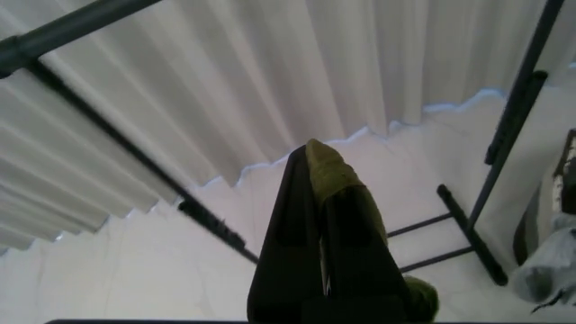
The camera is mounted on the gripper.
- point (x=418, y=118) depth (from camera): 1.372 m
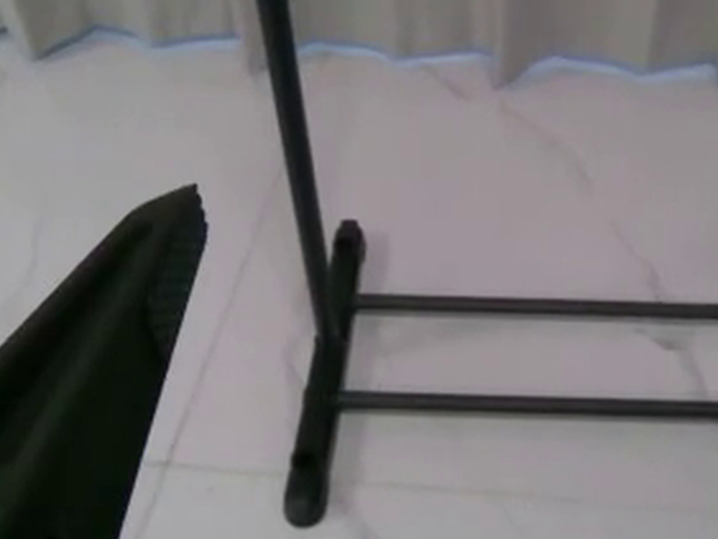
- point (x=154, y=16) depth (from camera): 1.433 m
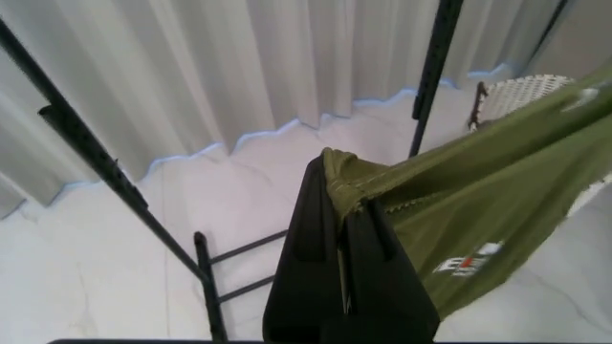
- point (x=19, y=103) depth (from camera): 1.036 m
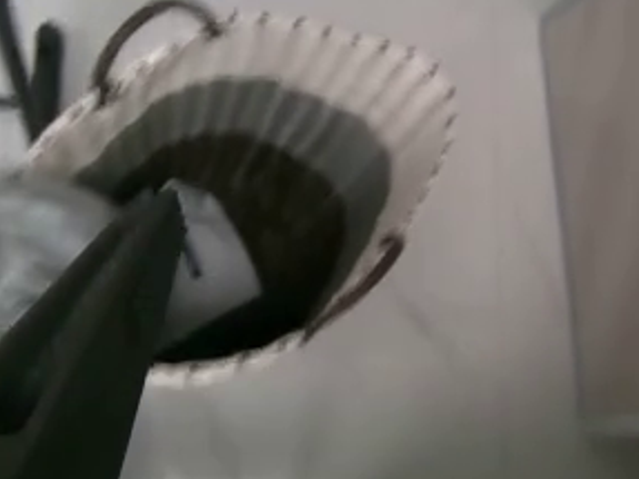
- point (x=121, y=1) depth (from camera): 1.186 m
